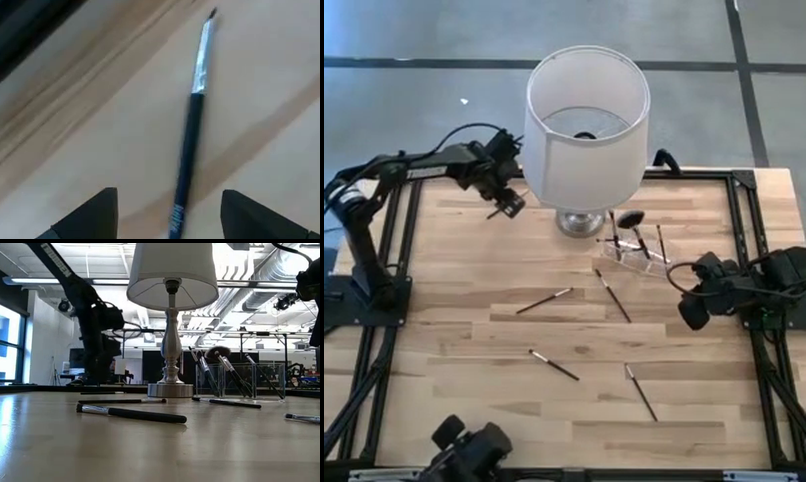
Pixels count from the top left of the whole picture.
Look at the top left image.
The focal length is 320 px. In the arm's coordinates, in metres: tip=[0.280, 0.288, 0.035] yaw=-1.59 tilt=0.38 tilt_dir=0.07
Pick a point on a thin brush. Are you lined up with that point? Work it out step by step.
Thin brush: at (184, 158)
Spot straight below the gripper: (173, 197)
Offset right in the image: about 0.005 m
Offset up in the image: about 0.017 m
Image right, in the arm's axes = (cos(yaw), sin(yaw)) = (cos(-1.59), sin(-1.59)) = (-0.019, -1.000)
Image up, in the arm's axes = (-sin(yaw), cos(yaw)) = (1.000, -0.019)
Move = offset right * image right + offset up * image up = 0.005 * (-0.019, -1.000) + 0.017 * (1.000, -0.019) = (0.017, -0.005) m
Target = tip + move = (0.280, 0.288) + (0.017, -0.005) = (0.297, 0.283) m
Length of the move = sqrt(0.017^2 + (-0.005)^2) = 0.018 m
Lined up (within 0.02 m)? 0.018 < 0.02, so yes
